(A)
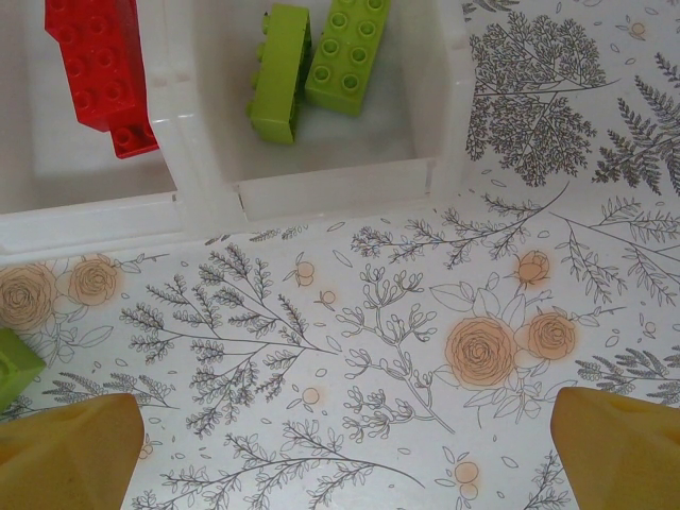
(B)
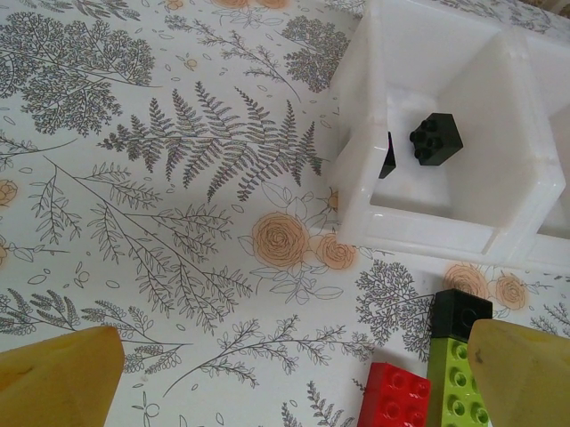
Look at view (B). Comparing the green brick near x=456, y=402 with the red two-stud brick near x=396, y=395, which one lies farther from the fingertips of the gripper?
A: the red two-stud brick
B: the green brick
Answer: B: the green brick
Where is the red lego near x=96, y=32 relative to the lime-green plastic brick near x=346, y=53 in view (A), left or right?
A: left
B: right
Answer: A: left
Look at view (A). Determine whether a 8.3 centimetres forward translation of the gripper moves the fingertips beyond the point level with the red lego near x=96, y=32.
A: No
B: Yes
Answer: A: No
